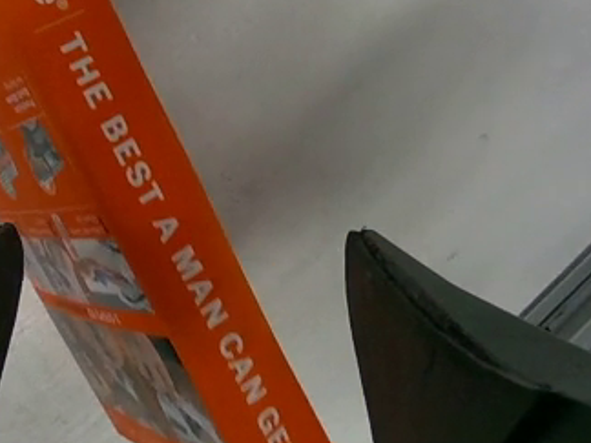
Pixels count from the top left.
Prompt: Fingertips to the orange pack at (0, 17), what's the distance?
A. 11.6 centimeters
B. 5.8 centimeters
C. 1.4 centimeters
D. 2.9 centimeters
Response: B

